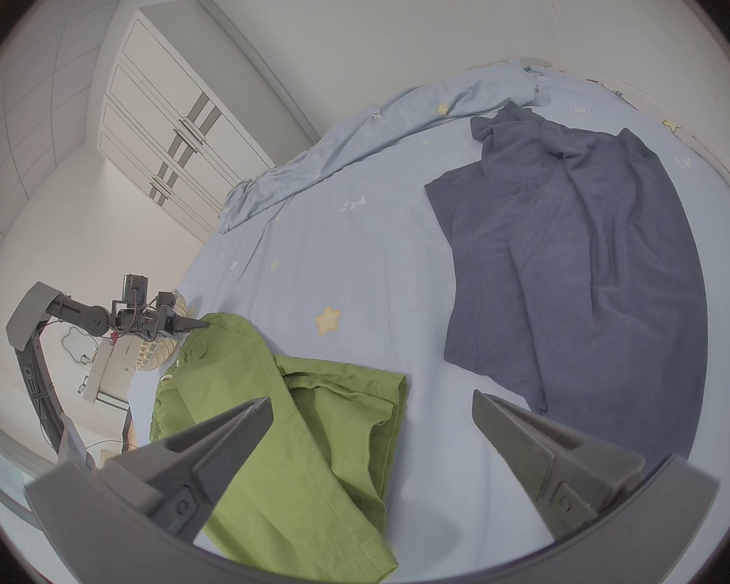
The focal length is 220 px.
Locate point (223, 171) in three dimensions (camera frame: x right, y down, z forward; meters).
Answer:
(-0.986, -0.840, 1.218)

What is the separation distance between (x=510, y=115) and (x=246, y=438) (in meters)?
0.557

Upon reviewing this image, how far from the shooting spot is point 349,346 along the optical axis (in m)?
0.225

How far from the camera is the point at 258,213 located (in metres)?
0.751

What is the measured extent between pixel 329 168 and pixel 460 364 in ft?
1.991

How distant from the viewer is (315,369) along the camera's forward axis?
8.02 inches

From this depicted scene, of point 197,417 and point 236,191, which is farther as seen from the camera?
point 236,191

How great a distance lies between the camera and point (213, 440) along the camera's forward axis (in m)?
0.046

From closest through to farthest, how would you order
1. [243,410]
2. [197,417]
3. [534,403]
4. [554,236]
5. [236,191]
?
[243,410] → [534,403] → [554,236] → [197,417] → [236,191]

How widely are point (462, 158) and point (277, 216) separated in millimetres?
514

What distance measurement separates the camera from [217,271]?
633mm

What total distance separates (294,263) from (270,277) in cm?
6.5

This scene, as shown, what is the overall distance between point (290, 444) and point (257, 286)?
328 millimetres

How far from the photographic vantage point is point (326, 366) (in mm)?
202

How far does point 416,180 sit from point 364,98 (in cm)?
134.6

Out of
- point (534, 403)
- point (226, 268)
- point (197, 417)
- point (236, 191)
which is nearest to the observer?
point (534, 403)

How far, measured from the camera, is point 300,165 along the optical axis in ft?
2.072

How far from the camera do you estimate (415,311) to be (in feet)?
0.688

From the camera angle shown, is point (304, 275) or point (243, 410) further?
point (304, 275)

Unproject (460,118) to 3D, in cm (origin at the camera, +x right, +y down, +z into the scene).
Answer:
(23.9, -43.8, 42.5)

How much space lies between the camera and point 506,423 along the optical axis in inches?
2.40

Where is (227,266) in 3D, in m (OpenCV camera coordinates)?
(-0.422, -0.077, 0.594)
